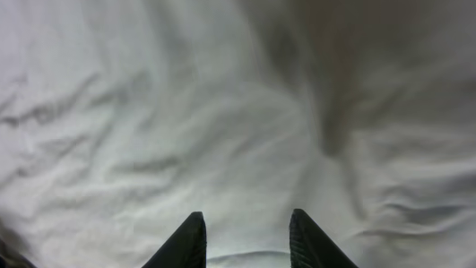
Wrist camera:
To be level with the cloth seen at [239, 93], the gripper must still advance 2.5 inches.
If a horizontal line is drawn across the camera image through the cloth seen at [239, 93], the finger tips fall below it.
